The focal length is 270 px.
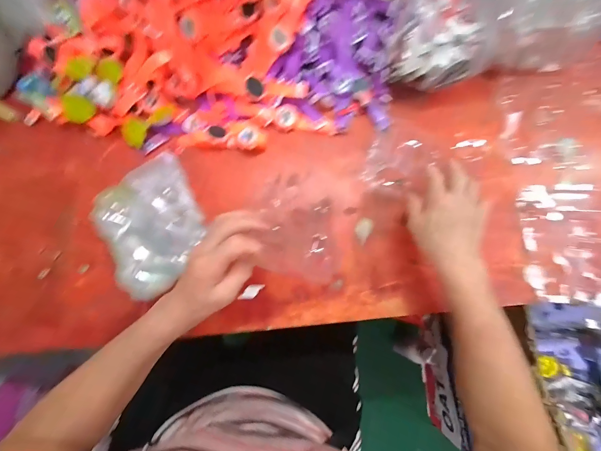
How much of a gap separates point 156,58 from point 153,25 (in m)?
0.04

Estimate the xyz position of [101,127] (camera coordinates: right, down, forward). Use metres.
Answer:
(-0.329, -0.163, 0.443)

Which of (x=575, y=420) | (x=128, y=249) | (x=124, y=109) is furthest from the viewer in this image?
(x=575, y=420)

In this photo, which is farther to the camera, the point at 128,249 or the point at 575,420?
the point at 575,420

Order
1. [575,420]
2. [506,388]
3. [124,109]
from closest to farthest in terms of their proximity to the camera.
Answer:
[506,388], [124,109], [575,420]

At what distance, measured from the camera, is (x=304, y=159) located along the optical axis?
1.429 feet

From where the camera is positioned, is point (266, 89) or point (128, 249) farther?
point (266, 89)

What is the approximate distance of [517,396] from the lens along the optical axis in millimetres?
267

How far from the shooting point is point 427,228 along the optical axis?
0.33 m

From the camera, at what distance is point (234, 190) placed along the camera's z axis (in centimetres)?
42.5

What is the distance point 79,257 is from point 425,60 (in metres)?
0.60

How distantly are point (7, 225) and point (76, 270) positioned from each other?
15.6cm

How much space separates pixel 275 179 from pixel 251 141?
73 millimetres

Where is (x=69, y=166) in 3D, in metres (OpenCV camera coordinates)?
(-0.390, -0.100, 0.452)

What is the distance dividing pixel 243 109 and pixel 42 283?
0.41m

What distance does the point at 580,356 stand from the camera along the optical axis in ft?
1.84

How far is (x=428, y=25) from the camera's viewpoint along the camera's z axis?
39.7 centimetres

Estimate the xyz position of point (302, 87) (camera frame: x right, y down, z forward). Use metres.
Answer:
(0.004, -0.226, 0.437)

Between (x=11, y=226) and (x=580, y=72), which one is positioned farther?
(x=580, y=72)

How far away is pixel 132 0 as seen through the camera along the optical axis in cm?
40.0

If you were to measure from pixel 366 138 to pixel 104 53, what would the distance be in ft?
1.51

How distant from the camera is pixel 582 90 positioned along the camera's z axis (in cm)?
46.8

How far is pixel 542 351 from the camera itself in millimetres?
582
